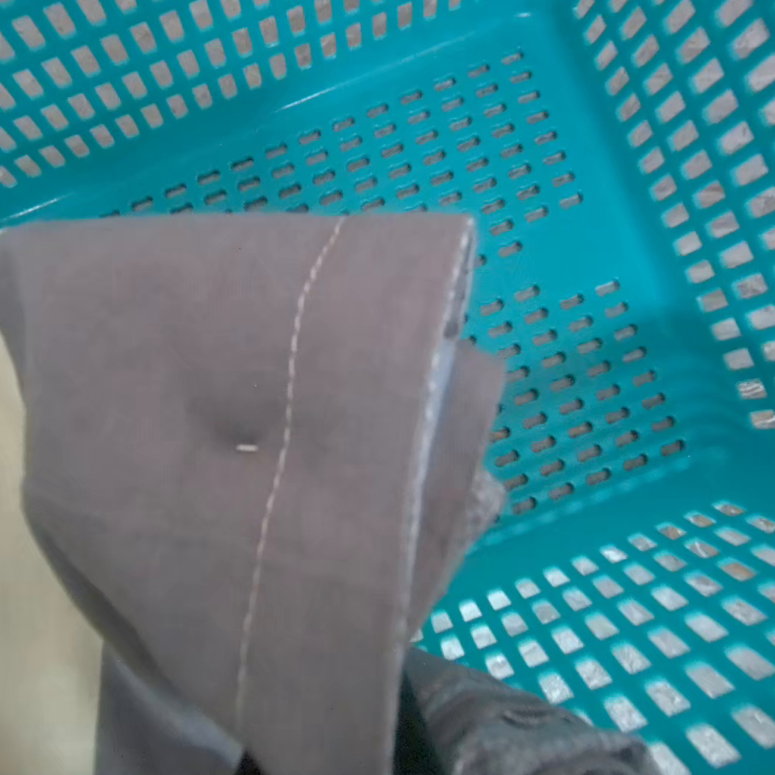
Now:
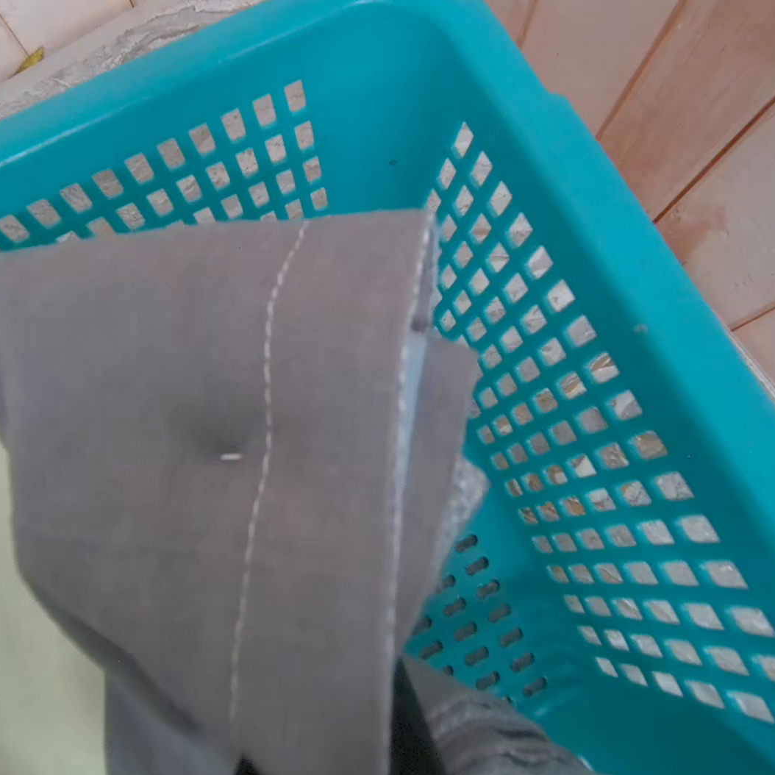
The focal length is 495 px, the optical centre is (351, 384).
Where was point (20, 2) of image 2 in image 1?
out of view
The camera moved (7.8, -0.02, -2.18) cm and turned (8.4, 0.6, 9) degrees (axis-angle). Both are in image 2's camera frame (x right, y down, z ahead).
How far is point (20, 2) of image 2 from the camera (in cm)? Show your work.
In image 1: out of view, so can't triangulate
Depth ≈ 25.8 cm
